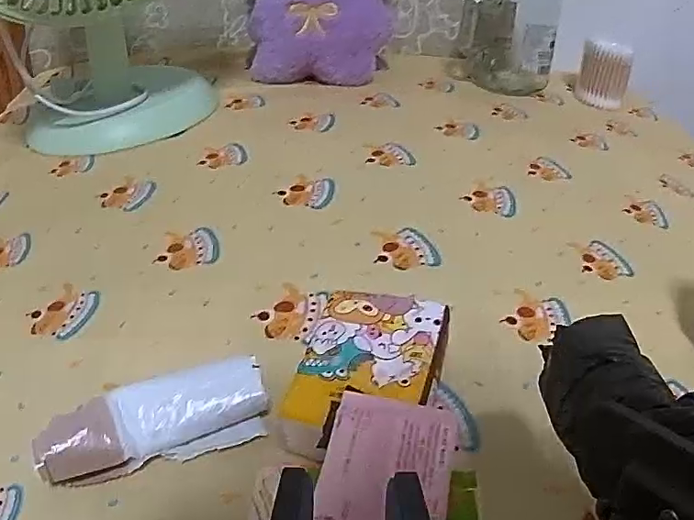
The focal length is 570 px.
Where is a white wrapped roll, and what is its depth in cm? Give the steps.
Pixel: (162, 419)
Edge pixels: (138, 382), (159, 456)
Size in the image = √((159 - 138)² + (456 - 382)²) = 77 px
Physical size ≈ 2.8 cm
Distance from the camera = focal length × physical size / size in the image = 570 × 2.8 / 77 = 20.7 cm
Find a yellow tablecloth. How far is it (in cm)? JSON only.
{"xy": [151, 248], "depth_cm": 29.7}
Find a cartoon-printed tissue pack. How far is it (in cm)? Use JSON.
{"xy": [373, 355], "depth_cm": 21.2}
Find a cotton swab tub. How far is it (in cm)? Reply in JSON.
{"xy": [604, 71], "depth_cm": 49.4}
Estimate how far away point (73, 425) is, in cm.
18.8
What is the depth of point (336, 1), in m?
0.45
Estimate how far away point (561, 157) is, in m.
0.41
